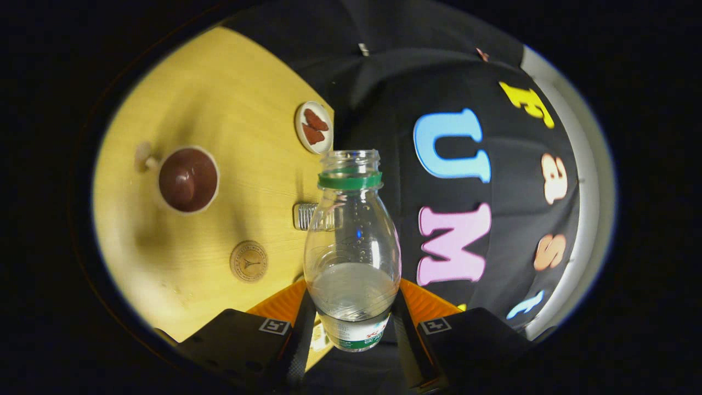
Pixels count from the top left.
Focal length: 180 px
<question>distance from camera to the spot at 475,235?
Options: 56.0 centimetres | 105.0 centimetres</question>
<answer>56.0 centimetres</answer>
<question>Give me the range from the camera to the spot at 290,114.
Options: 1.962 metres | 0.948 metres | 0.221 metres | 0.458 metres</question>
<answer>0.458 metres</answer>
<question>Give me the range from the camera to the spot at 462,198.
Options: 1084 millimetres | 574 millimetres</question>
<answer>574 millimetres</answer>
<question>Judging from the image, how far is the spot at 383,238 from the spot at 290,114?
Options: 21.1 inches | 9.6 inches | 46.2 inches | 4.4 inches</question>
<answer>21.1 inches</answer>
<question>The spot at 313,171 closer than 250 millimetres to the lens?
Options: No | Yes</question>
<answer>No</answer>
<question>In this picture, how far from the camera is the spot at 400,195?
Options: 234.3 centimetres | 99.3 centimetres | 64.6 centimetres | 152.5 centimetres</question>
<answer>64.6 centimetres</answer>
